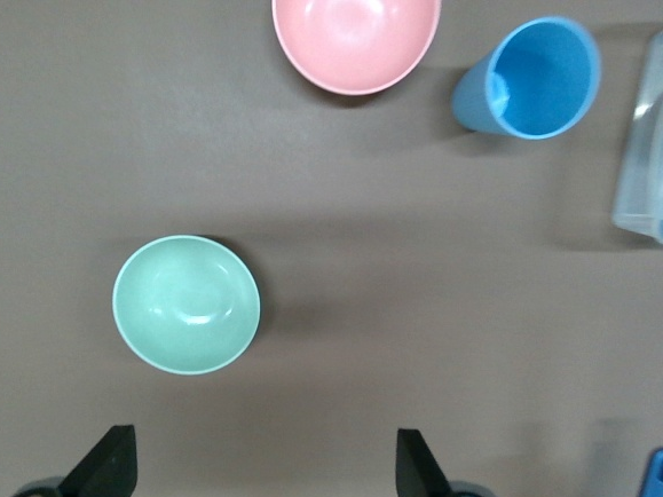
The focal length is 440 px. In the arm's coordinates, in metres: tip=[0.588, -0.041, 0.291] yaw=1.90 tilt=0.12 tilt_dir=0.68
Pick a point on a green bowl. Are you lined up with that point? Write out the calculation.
Green bowl: pixel (186, 294)
Going straight down, the gripper lands at: (273, 268)
Gap right in the picture ≈ -0.090 m
Gap up in the picture ≈ -0.025 m
Picture right, in the arm's axes = (cos(yaw), sin(yaw)) = (cos(1.90), sin(1.90)) = (-0.323, 0.946)
Picture up, in the arm's axes = (-sin(yaw), cos(yaw)) = (-0.946, -0.323)
Move = gap right × picture right + gap up × picture up = -0.090 × (-0.323, 0.946) + (-0.025) × (-0.946, -0.323) = (0.053, -0.077) m
New position = tip + move = (0.588, -0.041) + (0.053, -0.077) = (0.641, -0.118) m
Length of the move = √(0.053² + (-0.077)²) = 0.093 m
Lined up (within 0.02 m)? 0.093 ≥ 0.02, so no
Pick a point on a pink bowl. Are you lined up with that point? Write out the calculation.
Pink bowl: pixel (354, 46)
Going straight down, the gripper lands at: (273, 268)
Gap right in the picture ≈ 0.077 m
Gap up in the picture ≈ 0.207 m
Picture right, in the arm's axes = (cos(yaw), sin(yaw)) = (cos(1.90), sin(1.90)) = (-0.323, 0.946)
Picture up, in the arm's axes = (-sin(yaw), cos(yaw)) = (-0.946, -0.323)
Move = gap right × picture right + gap up × picture up = 0.077 × (-0.323, 0.946) + 0.207 × (-0.946, -0.323) = (-0.221, 0.006) m
New position = tip + move = (0.588, -0.041) + (-0.221, 0.006) = (0.367, -0.035) m
Length of the move = √((-0.221)² + 0.006²) = 0.221 m
Lined up (within 0.02 m)? 0.221 ≥ 0.02, so no
